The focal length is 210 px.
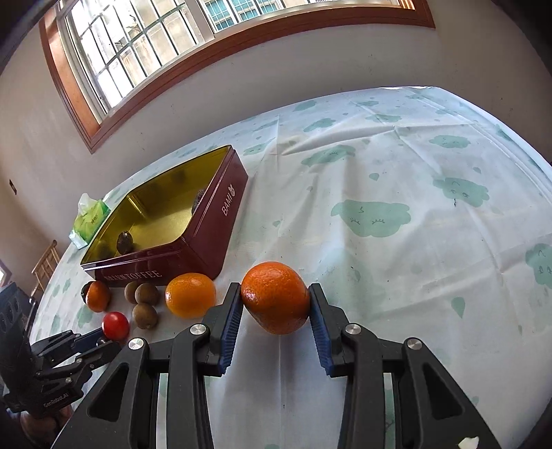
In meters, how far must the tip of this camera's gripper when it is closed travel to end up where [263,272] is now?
0.03

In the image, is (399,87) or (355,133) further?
(399,87)

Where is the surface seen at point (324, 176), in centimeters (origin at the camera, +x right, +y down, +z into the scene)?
(5.4, -6.3, 21.8)

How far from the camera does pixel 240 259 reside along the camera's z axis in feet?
0.58

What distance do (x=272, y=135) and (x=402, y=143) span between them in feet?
0.77

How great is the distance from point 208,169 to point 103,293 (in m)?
0.23

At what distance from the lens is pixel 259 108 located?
60.9 centimetres

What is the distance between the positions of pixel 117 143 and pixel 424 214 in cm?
107.1

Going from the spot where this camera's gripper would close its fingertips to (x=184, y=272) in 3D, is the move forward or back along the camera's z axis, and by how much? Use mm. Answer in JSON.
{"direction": "forward", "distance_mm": 40}

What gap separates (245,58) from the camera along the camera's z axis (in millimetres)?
482

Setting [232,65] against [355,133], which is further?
[232,65]

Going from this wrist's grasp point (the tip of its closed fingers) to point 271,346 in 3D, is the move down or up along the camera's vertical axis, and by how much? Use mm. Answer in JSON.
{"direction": "down", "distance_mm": 32}

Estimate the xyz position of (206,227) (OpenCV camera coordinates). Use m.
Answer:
(-0.057, -0.007, 0.173)

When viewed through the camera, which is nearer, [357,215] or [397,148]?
[357,215]

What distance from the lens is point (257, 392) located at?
0.10 metres

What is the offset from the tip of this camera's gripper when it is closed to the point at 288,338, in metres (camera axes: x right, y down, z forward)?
(0.007, 0.027, -0.011)

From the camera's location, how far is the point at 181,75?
51.2 cm

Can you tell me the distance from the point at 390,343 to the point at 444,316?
59 millimetres

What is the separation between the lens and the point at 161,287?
7.57 inches

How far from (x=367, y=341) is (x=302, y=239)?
106 mm

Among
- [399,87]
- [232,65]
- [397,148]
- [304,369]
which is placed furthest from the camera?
[232,65]

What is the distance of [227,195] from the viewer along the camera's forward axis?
8.46 inches

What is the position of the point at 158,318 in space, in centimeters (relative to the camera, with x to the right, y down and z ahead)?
(-10.7, 7.7, 16.4)

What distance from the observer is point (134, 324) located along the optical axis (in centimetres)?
16.9

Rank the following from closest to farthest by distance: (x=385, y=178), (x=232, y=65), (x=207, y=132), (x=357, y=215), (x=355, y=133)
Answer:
(x=357, y=215) → (x=385, y=178) → (x=355, y=133) → (x=232, y=65) → (x=207, y=132)

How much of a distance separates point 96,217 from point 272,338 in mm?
591

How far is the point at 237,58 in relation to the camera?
48.2cm
